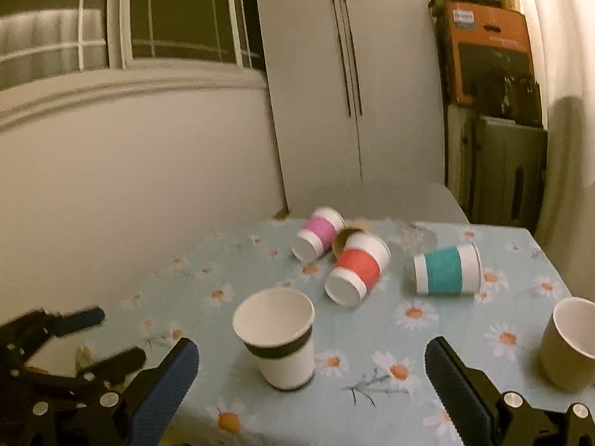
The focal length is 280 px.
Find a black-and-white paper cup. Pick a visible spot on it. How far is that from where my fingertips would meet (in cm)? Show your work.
Where the fingertips would meet: at (312, 341), depth ~ 12.9 cm
Black-and-white paper cup: at (273, 322), depth ~ 24.6 cm
Ahead = object depth - fingertip depth = 24.6 - 12.9 = 11.7 cm
Right of the fingertips ~ -3.4 cm
Down from the fingertips ~ 1.5 cm
Straight-line distance = sqrt(ahead**2 + right**2 + down**2) = sqrt(11.7**2 + (-3.4)**2 + 1.5**2) = 12.3 cm
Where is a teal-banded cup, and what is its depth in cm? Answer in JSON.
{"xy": [452, 270], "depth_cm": 33.6}
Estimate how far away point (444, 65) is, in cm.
110.6
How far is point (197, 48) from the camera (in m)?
0.941
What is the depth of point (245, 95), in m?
1.309
